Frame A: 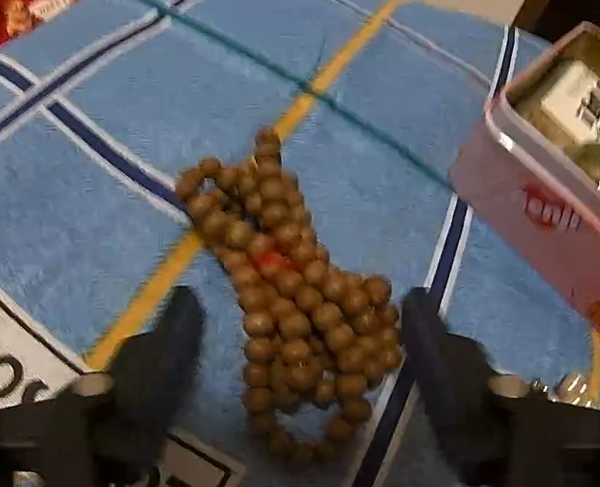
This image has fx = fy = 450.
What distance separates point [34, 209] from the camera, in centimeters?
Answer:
12.0cm.
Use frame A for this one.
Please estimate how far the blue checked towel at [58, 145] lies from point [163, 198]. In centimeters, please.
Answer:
4.1cm.
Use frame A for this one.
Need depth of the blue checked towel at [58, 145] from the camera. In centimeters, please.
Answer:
13.2cm.
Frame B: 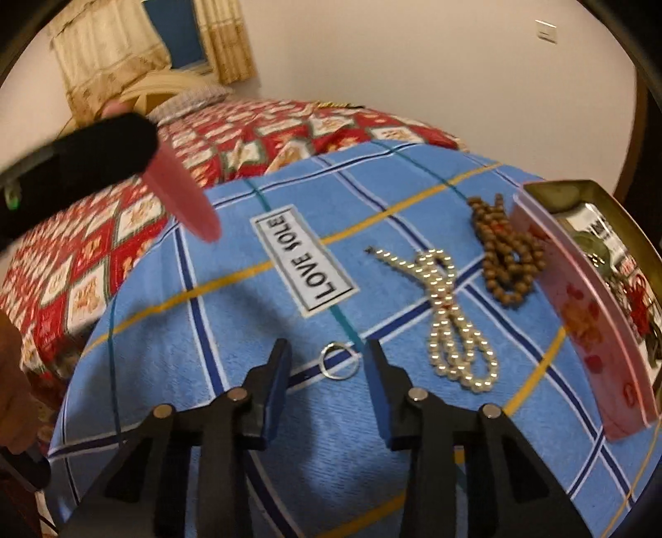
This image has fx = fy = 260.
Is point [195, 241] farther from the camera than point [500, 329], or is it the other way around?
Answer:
Point [195, 241].
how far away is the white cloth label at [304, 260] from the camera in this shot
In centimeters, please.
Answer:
16.6cm.
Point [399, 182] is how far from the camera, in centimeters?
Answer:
20.7cm.
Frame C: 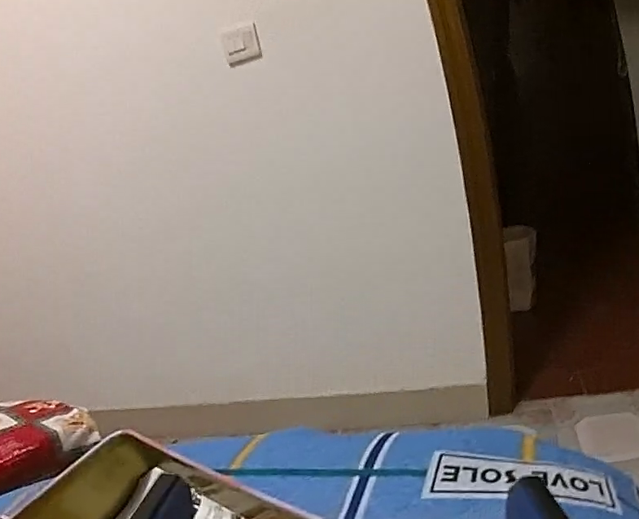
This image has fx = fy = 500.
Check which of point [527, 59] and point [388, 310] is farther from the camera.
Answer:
Point [527, 59].
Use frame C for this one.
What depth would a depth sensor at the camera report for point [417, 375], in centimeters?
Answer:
124.7cm.
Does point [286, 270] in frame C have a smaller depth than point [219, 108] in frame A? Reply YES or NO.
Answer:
NO.
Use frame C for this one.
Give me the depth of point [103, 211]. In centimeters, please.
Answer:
129.2cm.
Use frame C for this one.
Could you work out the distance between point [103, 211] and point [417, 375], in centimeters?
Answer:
96.0cm.
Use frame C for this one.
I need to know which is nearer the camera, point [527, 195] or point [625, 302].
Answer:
Point [625, 302].
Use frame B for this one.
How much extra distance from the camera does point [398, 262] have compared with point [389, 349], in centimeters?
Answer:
3.0cm.
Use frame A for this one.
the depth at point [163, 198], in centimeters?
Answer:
13.8cm.
